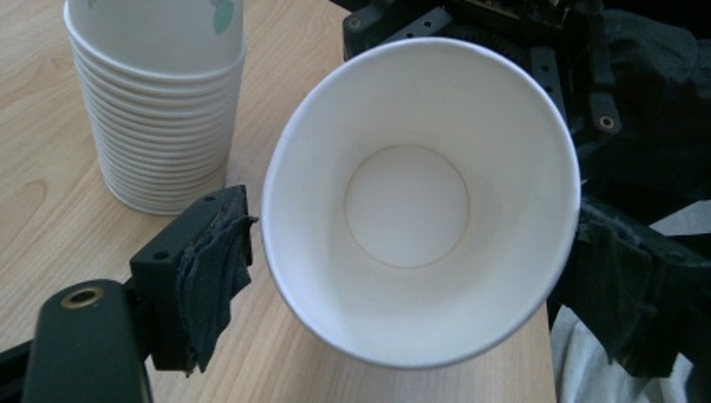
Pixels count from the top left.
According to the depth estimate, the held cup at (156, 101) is 156mm from the camera.
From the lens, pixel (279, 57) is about 356mm away.
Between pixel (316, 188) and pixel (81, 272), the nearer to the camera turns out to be pixel (316, 188).
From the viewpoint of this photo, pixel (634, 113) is 221mm away.
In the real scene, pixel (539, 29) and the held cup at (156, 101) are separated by 163mm, point to point.
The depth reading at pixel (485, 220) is 101mm.
